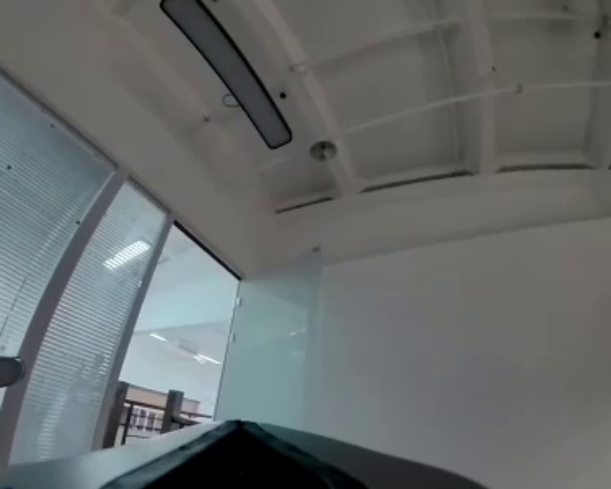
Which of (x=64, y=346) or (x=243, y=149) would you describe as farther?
(x=243, y=149)

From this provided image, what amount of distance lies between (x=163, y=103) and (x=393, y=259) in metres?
2.322

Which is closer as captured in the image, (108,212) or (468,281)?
(108,212)

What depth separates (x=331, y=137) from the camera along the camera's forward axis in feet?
5.969

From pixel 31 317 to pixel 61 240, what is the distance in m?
0.405

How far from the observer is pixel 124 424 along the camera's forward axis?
2476 millimetres

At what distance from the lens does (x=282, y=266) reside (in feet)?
6.532

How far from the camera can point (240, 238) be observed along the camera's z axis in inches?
93.38

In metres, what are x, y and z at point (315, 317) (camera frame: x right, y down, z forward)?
(0.074, 0.469, 1.576)

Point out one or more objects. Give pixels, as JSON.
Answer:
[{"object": "glass door", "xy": [274, 352]}]

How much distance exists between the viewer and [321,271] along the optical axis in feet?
5.639

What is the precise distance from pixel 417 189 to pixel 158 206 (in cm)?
251.3

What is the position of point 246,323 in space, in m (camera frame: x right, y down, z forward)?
(-0.461, 0.631, 1.859)

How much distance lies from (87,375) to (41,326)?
33.4 centimetres

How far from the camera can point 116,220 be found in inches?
46.63

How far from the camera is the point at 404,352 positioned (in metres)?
1.594

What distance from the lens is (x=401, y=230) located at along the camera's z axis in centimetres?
246.4
